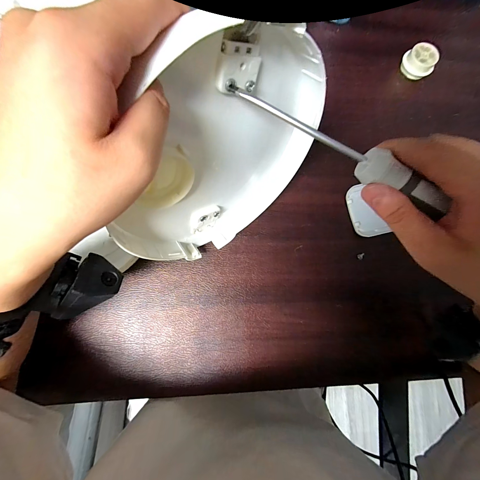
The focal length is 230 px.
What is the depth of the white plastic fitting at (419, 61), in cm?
35.6
